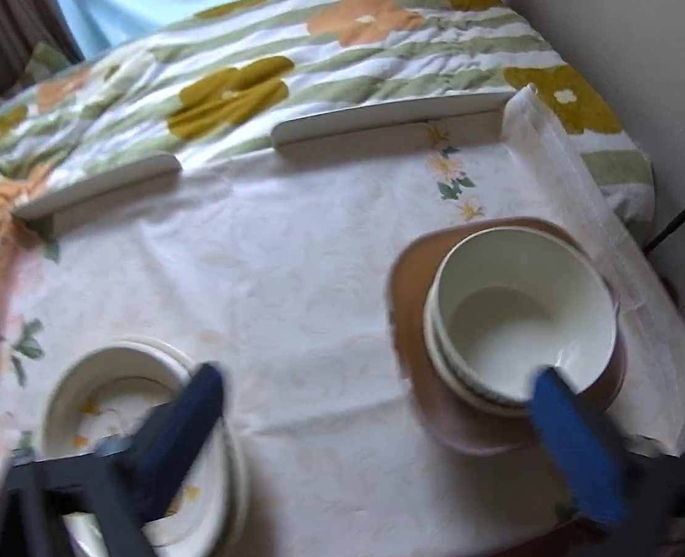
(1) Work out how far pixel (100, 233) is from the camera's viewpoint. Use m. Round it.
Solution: 0.35m or so.
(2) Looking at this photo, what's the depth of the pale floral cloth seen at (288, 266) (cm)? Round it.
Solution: Estimated at 31cm.
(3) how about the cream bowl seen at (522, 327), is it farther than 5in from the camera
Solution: Yes.
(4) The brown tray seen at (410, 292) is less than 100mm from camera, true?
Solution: No.
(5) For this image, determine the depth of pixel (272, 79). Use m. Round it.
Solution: That's 0.72m.
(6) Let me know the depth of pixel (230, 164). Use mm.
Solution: 363mm, roughly.
